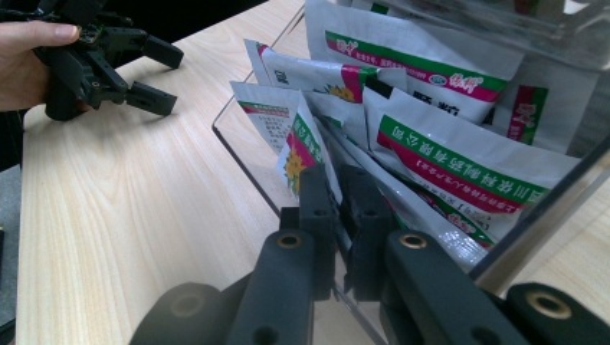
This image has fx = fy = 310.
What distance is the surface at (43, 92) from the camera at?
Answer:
31.8 cm, roughly.
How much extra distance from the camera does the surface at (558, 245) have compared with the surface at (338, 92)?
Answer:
Close to 4.6 cm.
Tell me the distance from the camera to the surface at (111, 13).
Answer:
Maybe 33.4 cm.
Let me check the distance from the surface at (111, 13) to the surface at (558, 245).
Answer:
Just about 43.6 cm.
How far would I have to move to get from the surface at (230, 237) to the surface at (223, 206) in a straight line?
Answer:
2.8 cm or so.
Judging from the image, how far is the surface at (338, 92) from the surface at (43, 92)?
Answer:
It comes to 34.9 cm.
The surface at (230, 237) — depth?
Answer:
Looks like 20.4 cm.
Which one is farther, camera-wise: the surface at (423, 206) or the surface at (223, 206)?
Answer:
The surface at (223, 206) is further.
